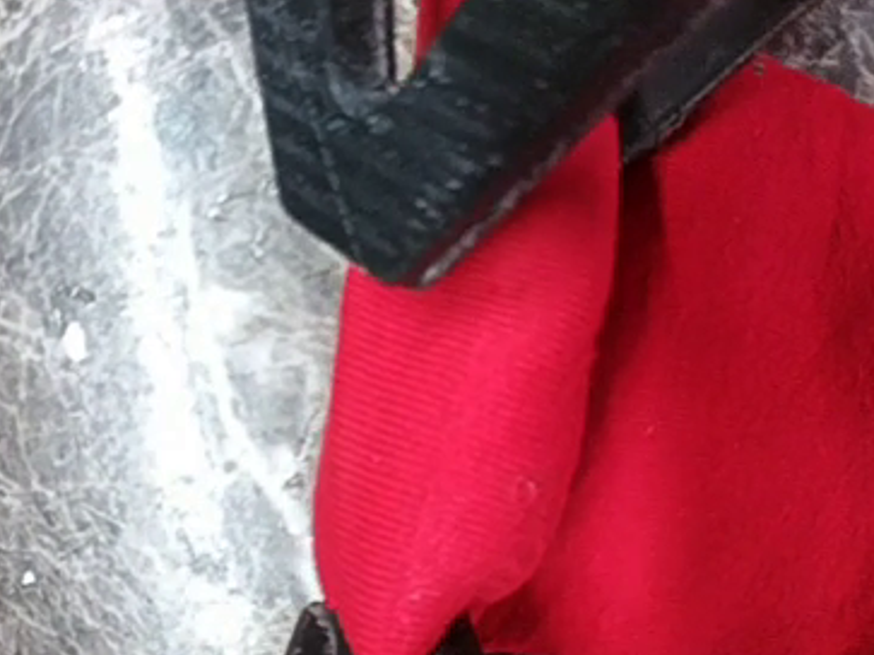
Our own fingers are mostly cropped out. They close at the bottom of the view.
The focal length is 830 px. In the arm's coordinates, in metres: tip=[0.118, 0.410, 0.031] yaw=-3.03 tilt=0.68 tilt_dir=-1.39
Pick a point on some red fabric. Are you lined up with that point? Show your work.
Red fabric: pixel (786, 408)
Spot straight below the gripper: (383, 649)
Offset right in the image ≈ 0.049 m
Offset up in the image ≈ 0.024 m
Image right, in the arm's axes = (cos(yaw), sin(yaw)) = (cos(-3.03), sin(-3.03)) = (-0.994, -0.111)
Image up, in the arm's axes = (-sin(yaw), cos(yaw)) = (0.111, -0.994)
Move = offset right × image right + offset up × image up = 0.049 × (-0.994, -0.111) + 0.024 × (0.111, -0.994) = (-0.046, -0.029) m
Goal = tip + move = (0.118, 0.410) + (-0.046, -0.029) = (0.072, 0.381) m
Distance to move = √((-0.046)² + (-0.029)²) = 0.054 m
Lined up (within 0.02 m)? 0.054 ≥ 0.02, so no
